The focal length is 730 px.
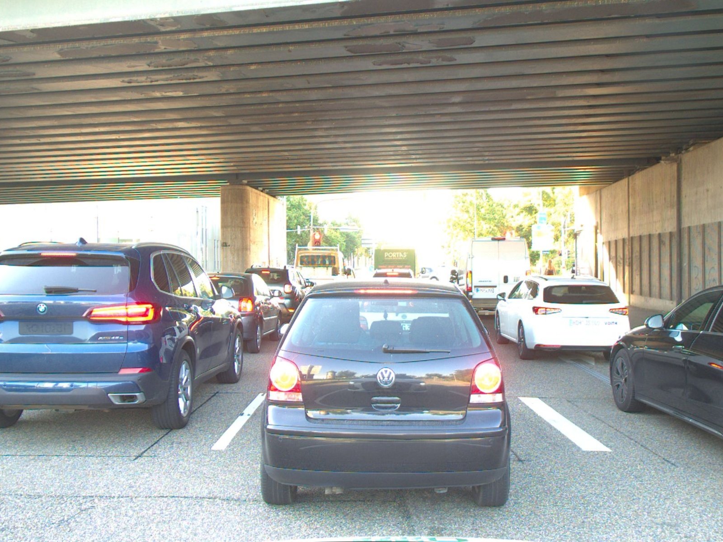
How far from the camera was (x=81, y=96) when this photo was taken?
51.0 feet

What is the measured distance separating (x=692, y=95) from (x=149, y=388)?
14.1 m

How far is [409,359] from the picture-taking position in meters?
4.43

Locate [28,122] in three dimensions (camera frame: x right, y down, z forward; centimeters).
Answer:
(-825, -350, 1817)

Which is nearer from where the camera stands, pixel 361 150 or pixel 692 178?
pixel 692 178

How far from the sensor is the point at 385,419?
14.0ft

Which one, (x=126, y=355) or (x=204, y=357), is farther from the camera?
(x=204, y=357)

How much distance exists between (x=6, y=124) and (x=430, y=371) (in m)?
17.3

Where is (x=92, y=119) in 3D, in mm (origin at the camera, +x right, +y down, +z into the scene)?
(-6539, -3513, 17802)

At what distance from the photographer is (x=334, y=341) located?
14.4 feet

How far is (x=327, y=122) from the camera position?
61.3ft

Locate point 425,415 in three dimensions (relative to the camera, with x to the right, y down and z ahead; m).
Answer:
(0.38, 0.82, 4.34)

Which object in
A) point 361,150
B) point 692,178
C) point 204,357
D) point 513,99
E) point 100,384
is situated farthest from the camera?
point 361,150

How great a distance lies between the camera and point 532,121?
18655mm

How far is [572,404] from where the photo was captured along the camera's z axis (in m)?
8.57

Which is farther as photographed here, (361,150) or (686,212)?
(361,150)

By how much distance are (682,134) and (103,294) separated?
18905mm

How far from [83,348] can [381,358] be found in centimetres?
313

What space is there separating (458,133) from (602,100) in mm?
4798

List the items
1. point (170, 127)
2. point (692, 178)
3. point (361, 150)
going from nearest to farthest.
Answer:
point (170, 127) < point (692, 178) < point (361, 150)

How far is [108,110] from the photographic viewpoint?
16922 mm

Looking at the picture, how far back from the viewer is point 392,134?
2048 centimetres

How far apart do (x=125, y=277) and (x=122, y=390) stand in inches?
36.8
